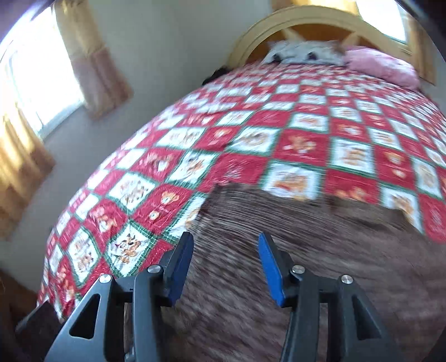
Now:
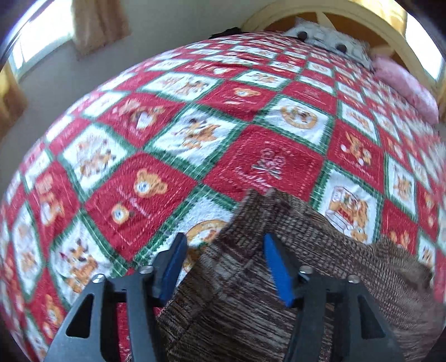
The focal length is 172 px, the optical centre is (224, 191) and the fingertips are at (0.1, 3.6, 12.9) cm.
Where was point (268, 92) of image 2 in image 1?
[236, 128]
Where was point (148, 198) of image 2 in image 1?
[169, 204]
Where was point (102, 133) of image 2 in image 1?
[136, 177]
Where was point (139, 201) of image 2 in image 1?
[164, 207]
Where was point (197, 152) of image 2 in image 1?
[193, 176]
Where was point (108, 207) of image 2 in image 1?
[147, 213]
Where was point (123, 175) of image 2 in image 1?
[154, 197]
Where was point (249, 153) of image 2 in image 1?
[221, 169]
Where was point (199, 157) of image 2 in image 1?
[195, 178]
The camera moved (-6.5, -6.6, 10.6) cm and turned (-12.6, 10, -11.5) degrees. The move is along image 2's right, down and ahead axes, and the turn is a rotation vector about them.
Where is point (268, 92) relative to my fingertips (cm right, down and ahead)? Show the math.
Match in image 1: (236, 128)
Lens distortion: too large to triangulate
Estimated depth ~ 22.5 cm
Right of the camera ~ 6.7 cm
Down from the camera ~ -15.3 cm
Offset = (right, down, depth) - fingertips = (6.7, -15.3, 22.5) - (0.1, 3.6, 12.9) = (6.6, -18.9, 9.6) cm
Between the fingers? no
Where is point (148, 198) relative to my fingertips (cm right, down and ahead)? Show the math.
Match in image 1: (169, 204)
Lens distortion: small
Without the rotation = (169, 204) rotated by (12.6, -10, 11.5) degrees = (135, 150)
Shift in y = 150 - 198 = -48 px
Pixels from centre = 150 - 191 = -41 px
Depth = (focal length * move down - pixels from centre * move ahead) / shift = (172 * (-6.6) - (-41) * 10.6) / (-48) = (-1135.2 - (-434.6)) / (-48) = -700.6 / (-48) = 14.6 cm
Right of the camera ~ -7.0 cm
Down from the camera ~ 0.6 cm
Offset = (right, down, depth) - fingertips = (-7.0, 0.6, 14.6) - (0.1, 3.6, 12.9) = (-7.1, -3.0, 1.7) cm
Between the fingers? no
